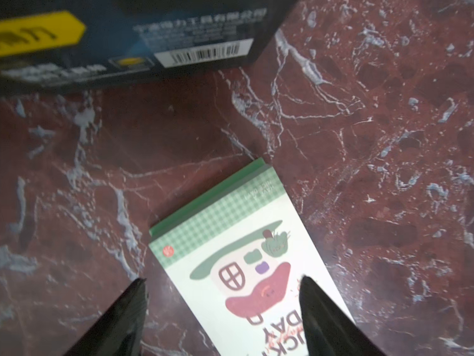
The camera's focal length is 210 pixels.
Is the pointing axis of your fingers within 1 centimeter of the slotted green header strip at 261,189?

no

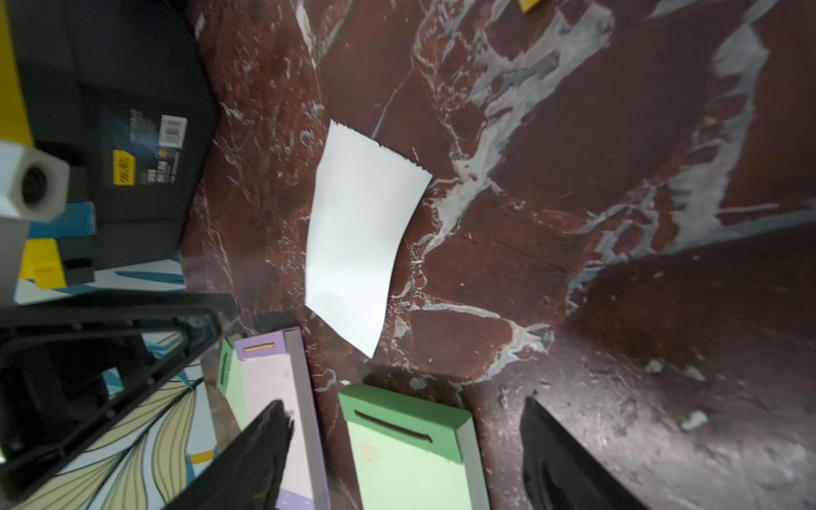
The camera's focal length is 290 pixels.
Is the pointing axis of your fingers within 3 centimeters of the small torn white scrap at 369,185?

no

